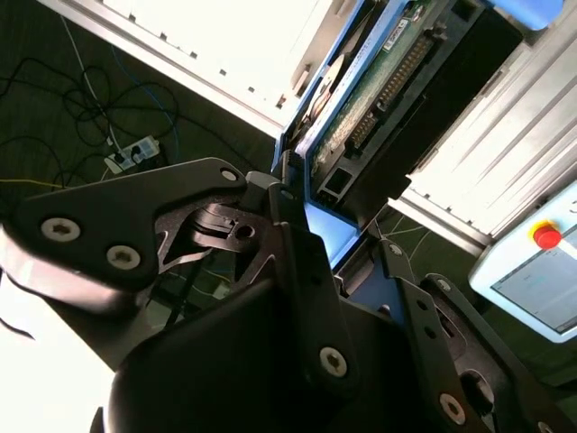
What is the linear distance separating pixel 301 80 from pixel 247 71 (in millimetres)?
72

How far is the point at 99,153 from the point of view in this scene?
140.5 centimetres

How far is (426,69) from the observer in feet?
0.373

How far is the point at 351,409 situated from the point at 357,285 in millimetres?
63

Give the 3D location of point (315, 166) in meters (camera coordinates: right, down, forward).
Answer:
(0.012, -0.020, 0.152)

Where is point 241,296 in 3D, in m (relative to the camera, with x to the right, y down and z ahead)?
(-0.010, 0.018, 0.080)

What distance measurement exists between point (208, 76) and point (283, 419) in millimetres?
441

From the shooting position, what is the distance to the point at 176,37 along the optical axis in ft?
1.376

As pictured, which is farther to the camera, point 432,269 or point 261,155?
point 432,269

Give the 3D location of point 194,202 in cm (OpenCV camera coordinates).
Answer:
(-2.5, -0.3, 9.5)

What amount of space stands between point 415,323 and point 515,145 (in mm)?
460

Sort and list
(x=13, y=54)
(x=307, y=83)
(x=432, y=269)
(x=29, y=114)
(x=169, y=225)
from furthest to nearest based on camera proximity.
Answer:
(x=432, y=269)
(x=29, y=114)
(x=13, y=54)
(x=307, y=83)
(x=169, y=225)

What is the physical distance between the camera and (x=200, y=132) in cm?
134.5

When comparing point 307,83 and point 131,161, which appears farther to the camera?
point 131,161

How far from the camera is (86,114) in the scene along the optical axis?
4.367ft

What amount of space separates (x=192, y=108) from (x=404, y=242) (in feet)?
3.352

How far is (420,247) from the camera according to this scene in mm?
1551

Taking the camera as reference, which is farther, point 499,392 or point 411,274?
point 411,274

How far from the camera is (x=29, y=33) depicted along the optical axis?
1209mm

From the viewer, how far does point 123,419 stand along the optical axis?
0.167 feet

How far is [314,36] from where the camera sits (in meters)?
0.404

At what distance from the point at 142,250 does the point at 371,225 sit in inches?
3.75

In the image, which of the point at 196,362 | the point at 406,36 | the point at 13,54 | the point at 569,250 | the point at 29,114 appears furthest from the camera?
the point at 29,114
